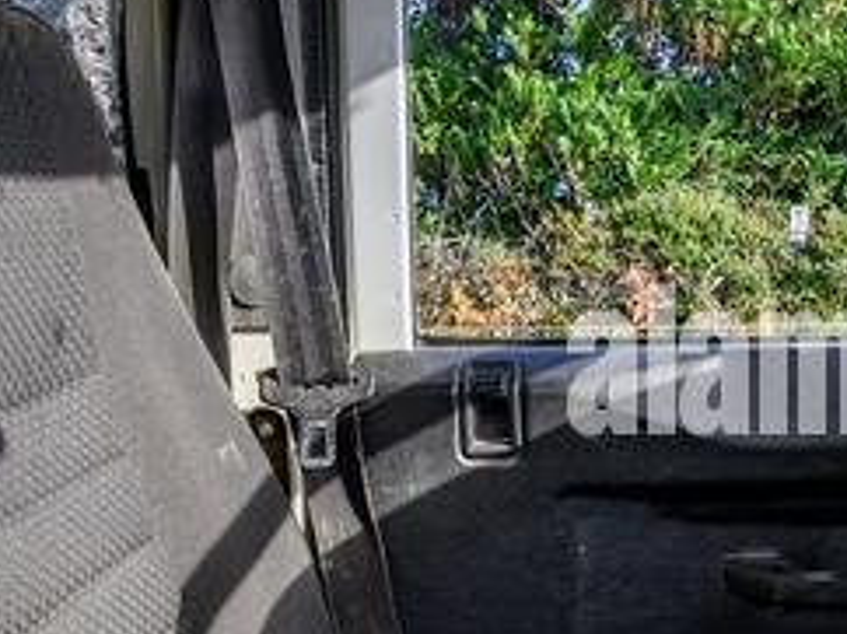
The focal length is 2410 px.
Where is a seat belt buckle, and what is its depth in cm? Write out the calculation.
Location: (316, 415)
Endpoints: (302, 471), (327, 387)
Apparent size = √((327 - 302)² + (471 - 387)²) = 88 px
Physical size ≈ 6.8 cm
Distance = focal length × physical size / apparent size = 2410 × 6.8 / 88 = 186.2 cm
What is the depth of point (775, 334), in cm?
200.3
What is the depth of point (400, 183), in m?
1.98
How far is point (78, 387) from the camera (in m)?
1.49
